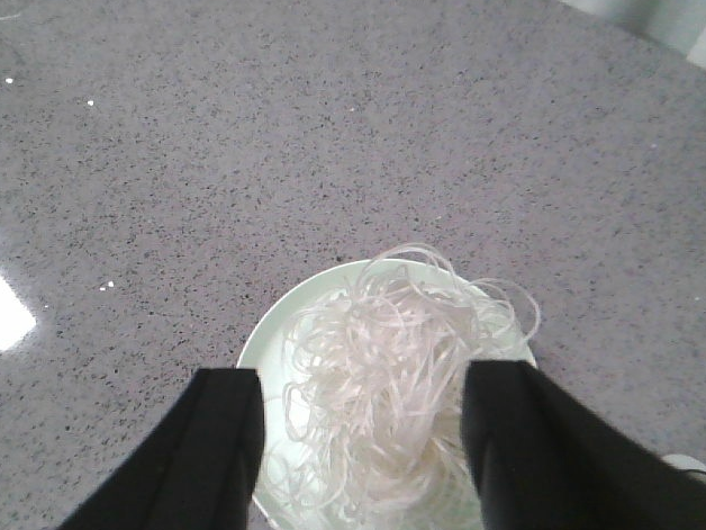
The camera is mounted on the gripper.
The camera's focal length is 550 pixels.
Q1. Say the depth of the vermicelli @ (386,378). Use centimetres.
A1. 26.6 cm

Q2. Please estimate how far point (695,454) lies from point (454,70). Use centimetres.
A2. 33.5 cm

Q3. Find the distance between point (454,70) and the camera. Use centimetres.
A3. 47.8 cm

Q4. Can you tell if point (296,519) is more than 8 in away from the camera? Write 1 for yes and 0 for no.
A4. 1

